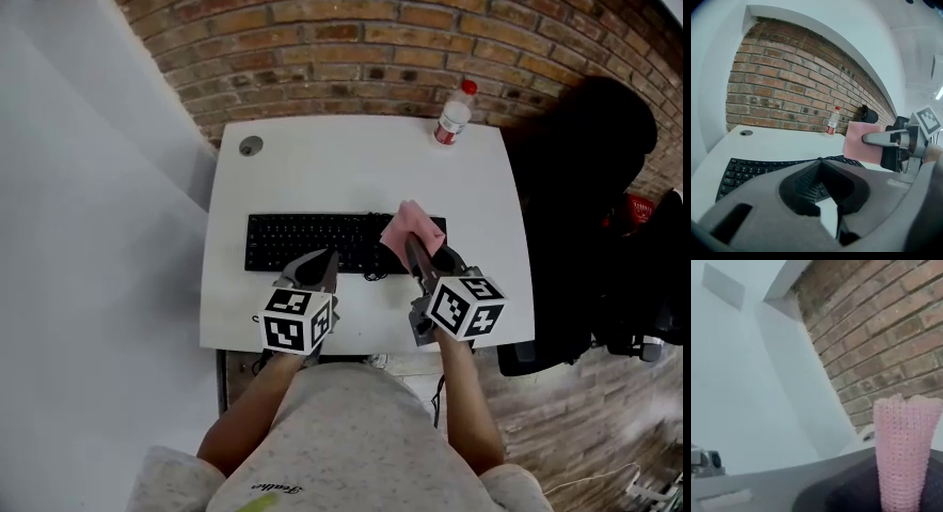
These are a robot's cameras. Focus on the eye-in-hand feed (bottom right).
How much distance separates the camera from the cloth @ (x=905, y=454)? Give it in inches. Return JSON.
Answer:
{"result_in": 2.6}
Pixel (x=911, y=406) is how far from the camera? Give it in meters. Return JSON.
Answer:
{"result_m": 0.063}
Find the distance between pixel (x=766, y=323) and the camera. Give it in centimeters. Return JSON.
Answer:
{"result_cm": 72.0}
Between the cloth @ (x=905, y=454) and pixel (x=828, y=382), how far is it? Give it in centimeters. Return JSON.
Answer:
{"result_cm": 71.1}
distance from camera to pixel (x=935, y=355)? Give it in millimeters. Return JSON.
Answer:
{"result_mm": 367}
